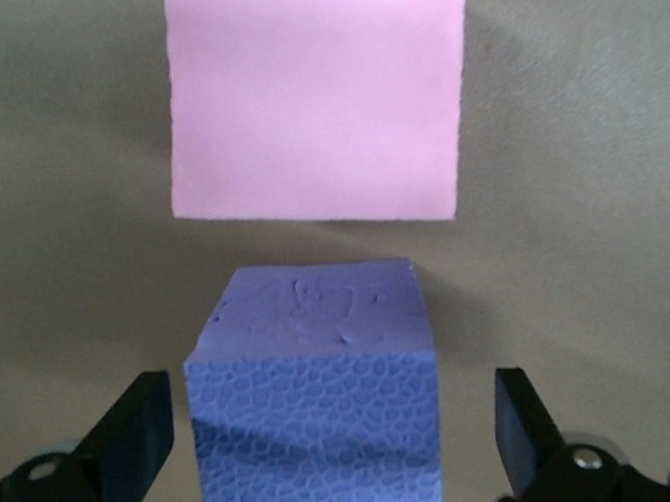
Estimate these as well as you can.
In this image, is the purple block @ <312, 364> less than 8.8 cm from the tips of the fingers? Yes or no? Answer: yes
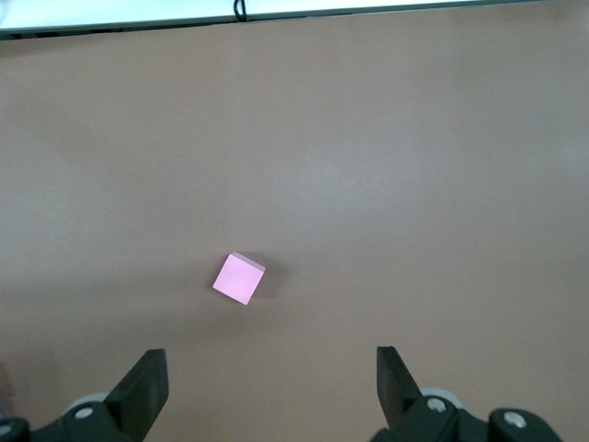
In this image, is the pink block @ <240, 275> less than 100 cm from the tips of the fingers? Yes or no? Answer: yes
